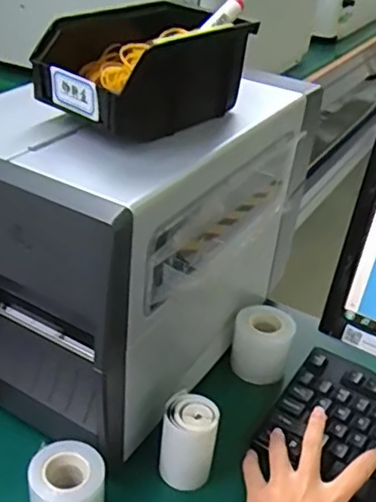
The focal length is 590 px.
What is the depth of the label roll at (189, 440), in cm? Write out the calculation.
Opposite edges: (195, 393), (179, 491)
Physical size ≈ 8.8 cm
Apparent size = √((195 - 179)² + (491 - 393)²) = 99 px
Distance = focal length × physical size / apparent size = 590 × 8.8 / 99 = 52.4 cm
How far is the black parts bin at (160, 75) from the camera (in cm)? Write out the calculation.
Opposite edges: (36, 46), (239, 91)
Physical size ≈ 18.0 cm
Apparent size = √((239 - 36)² + (91 - 46)²) = 208 px
Distance = focal length × physical size / apparent size = 590 × 18.0 / 208 = 51.1 cm
